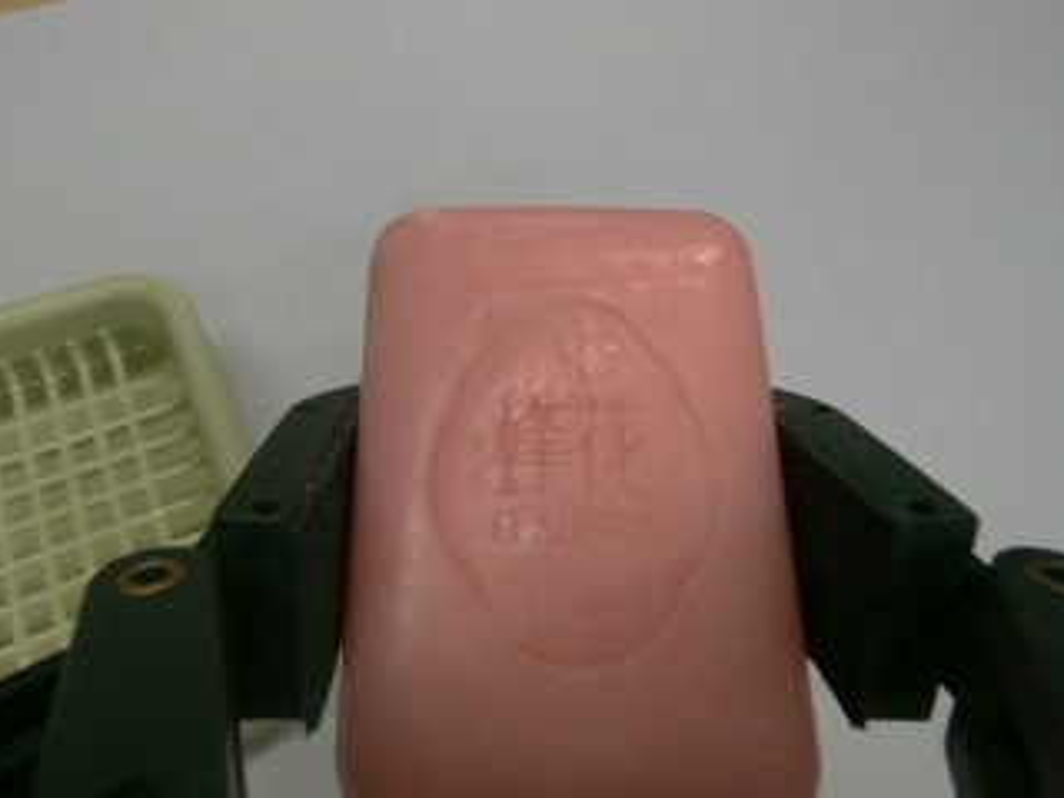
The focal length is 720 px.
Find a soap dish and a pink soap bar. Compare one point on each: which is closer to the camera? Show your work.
Soap dish: at (44, 447), depth ≈ 18.5 cm
Pink soap bar: at (573, 663), depth ≈ 7.4 cm
Depths: 7.4 < 18.5
Answer: pink soap bar
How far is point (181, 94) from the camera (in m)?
0.276
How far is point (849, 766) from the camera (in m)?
0.176
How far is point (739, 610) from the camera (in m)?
0.077
